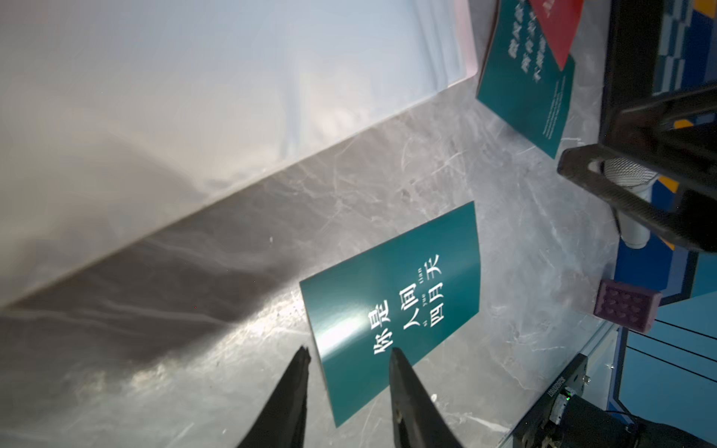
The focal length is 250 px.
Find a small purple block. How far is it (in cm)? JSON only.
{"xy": [626, 304], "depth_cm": 37.3}
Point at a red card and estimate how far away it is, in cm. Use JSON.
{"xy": [553, 19], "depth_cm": 21.2}
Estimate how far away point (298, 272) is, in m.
0.12
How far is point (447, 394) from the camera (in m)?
0.21
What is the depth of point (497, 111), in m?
0.19
